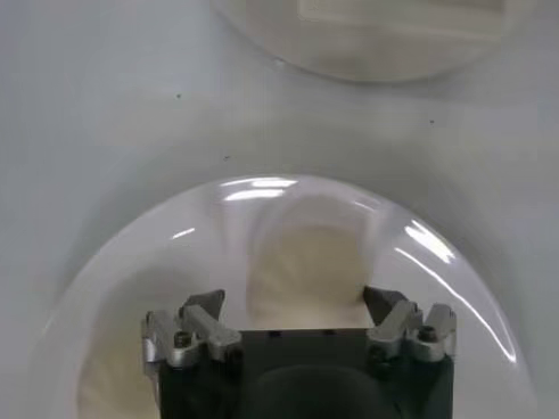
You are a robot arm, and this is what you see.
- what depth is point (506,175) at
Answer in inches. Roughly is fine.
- 11 inches
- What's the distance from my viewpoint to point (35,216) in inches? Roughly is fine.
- 11 inches
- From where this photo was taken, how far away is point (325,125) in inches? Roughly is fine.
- 11 inches
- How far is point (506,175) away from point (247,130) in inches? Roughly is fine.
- 8 inches
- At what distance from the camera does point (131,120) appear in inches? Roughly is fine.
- 11 inches
